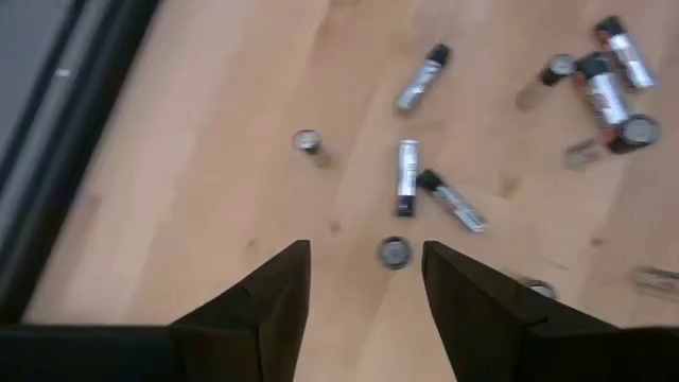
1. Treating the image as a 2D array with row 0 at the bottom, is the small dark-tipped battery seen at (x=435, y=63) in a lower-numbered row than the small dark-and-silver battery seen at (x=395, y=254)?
No
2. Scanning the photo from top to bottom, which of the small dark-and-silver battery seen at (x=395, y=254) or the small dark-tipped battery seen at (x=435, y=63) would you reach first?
The small dark-tipped battery
